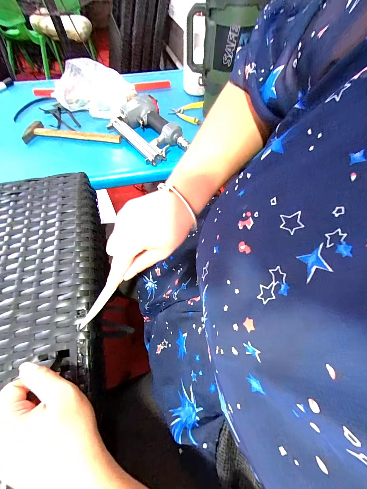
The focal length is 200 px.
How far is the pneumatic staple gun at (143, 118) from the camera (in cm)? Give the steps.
Opposite edges: (127, 101), (185, 151)
True size across the line of sight ~ 21.7 cm
Apparent size = sqrt((185 - 127)**2 + (151 - 101)**2) = 77 px
Depth = focal length * true size / apparent size = 200 * 21.7 / 77 = 56.4 cm
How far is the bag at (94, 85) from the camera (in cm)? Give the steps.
Opposite edges: (65, 61), (135, 93)
True size across the line of sight ~ 24.2 cm
Apparent size = sqrt((135 - 65)**2 + (93 - 61)**2) = 77 px
Depth = focal length * true size / apparent size = 200 * 24.2 / 77 = 62.9 cm
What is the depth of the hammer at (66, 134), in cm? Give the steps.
Opposite edges: (21, 136), (120, 136)
True size across the line of sight ~ 29.0 cm
Apparent size = 120 - 21 = 99 px
Depth = focal length * true size / apparent size = 200 * 29.0 / 99 = 58.6 cm
